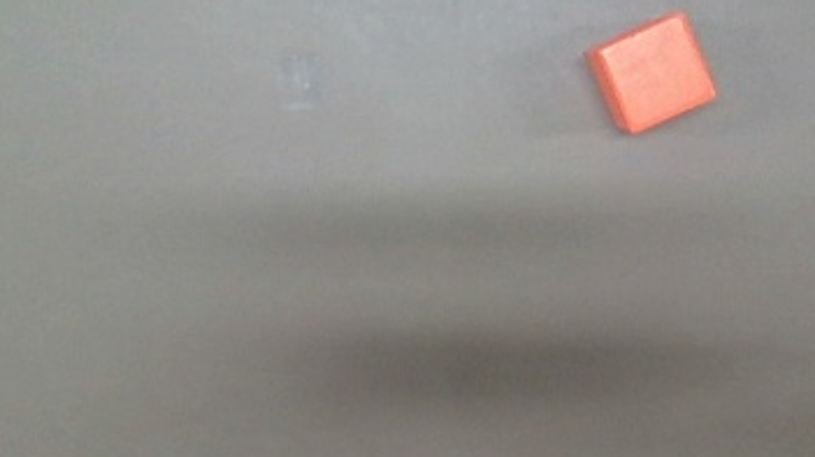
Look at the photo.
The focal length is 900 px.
Query: How far away does the cube near (x=653, y=75) sit from the point where this was shot (cm)? A rough figure will do.
Result: 48cm
Query: Can I get the width of the cube near (x=653, y=75) (cm)? A rough figure will do.
Result: 6cm
